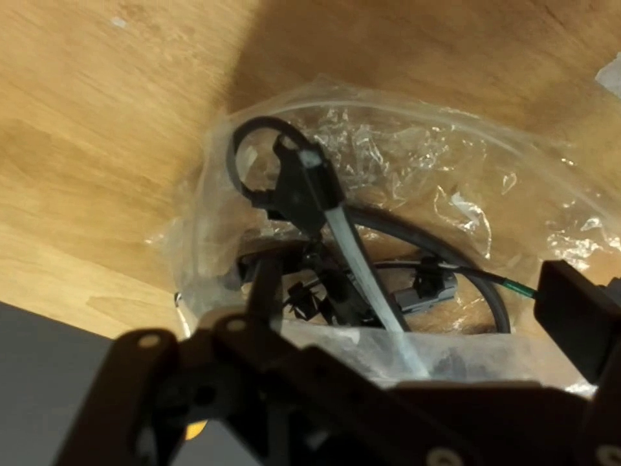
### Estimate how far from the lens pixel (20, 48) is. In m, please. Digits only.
0.196

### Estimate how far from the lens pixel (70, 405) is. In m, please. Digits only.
0.385

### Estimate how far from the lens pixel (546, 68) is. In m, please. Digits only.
0.186

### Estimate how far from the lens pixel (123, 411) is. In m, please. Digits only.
0.086

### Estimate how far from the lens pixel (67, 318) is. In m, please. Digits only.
0.311

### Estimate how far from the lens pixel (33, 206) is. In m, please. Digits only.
0.251

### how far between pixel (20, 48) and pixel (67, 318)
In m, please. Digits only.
0.177

